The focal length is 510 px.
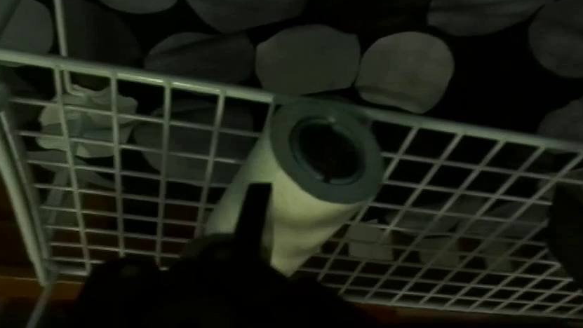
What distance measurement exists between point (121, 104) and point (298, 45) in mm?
188

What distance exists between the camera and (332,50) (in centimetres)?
43.2

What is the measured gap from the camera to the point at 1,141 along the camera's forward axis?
276mm

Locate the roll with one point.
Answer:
[302, 215]

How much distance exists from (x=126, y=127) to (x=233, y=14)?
0.590 feet

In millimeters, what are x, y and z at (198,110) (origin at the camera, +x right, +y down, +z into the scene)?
(-86, -50, 481)

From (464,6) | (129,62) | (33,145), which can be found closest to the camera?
(464,6)

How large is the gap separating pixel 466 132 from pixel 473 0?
0.16 m

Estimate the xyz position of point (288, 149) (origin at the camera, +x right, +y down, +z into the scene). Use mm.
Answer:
(-1, -7, 240)

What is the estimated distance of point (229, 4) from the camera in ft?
1.28

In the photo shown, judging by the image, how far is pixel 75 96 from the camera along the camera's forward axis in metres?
0.52

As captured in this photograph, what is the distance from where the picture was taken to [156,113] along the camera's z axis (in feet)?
1.62

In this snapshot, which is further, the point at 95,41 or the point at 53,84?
the point at 53,84

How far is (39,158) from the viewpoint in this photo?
545 millimetres

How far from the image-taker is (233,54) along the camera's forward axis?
0.43 metres

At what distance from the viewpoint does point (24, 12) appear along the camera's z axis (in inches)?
17.18

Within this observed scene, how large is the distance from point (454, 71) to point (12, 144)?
13.79 inches

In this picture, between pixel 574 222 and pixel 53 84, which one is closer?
pixel 574 222
